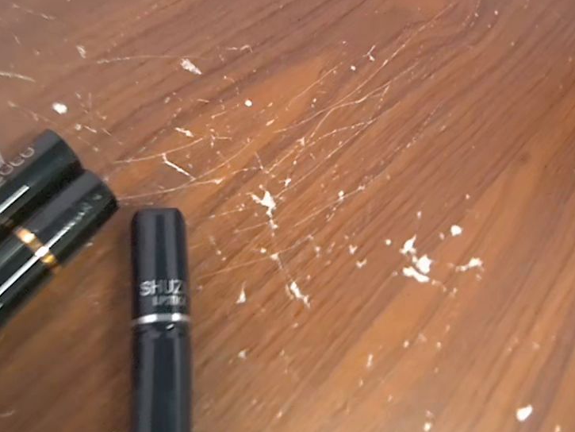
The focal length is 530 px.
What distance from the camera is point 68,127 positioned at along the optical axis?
212 mm

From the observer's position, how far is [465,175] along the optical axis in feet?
0.85

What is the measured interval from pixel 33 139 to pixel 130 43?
0.06 m

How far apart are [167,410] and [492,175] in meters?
0.18

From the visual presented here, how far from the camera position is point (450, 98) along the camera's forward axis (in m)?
0.27

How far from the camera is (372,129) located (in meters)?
0.25

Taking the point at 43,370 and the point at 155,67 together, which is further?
the point at 155,67

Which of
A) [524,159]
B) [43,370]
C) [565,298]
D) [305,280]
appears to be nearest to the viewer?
[43,370]

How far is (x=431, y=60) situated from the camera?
0.28 meters

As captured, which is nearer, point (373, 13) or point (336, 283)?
point (336, 283)

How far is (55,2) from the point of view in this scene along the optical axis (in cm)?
22.8

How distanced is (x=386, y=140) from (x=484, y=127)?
0.06 metres

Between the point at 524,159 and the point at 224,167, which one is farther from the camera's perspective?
the point at 524,159

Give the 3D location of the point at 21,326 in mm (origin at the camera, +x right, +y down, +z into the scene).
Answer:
(-93, 35, 186)

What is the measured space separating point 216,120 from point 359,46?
3.44 inches

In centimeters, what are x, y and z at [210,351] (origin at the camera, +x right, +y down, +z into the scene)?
(-2.9, 4.6, 20.0)

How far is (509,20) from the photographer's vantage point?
304mm

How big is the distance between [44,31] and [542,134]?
24.7cm

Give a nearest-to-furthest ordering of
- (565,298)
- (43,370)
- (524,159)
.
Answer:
(43,370)
(565,298)
(524,159)

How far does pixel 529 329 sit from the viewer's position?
0.790ft

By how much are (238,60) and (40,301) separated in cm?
12.8

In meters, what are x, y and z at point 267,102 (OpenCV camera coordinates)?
(-0.009, -0.049, 0.241)

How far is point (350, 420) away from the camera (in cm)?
20.6
